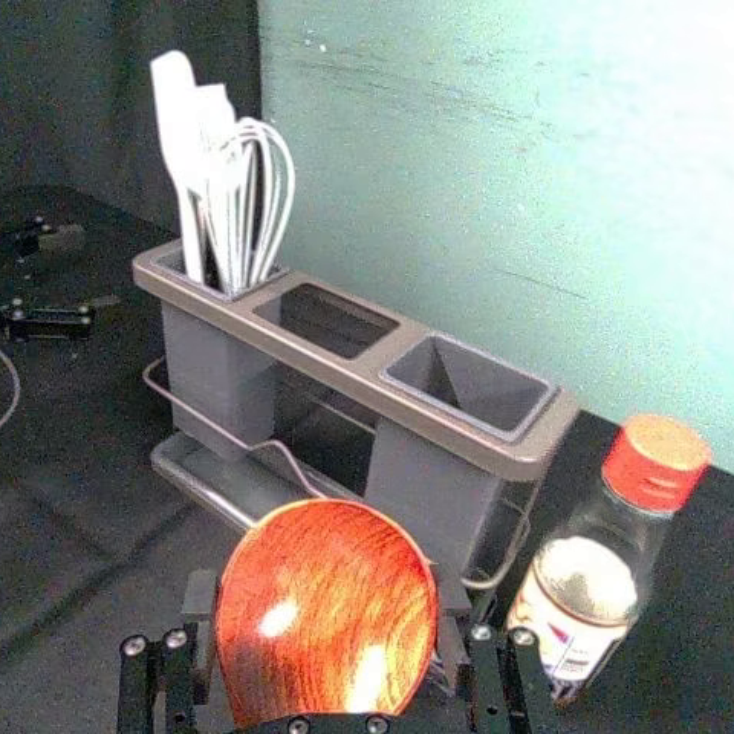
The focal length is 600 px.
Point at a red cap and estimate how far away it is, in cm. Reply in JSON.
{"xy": [655, 465], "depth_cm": 21.3}
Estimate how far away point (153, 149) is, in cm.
90.7
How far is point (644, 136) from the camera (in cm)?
63.3
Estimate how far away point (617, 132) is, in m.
0.647
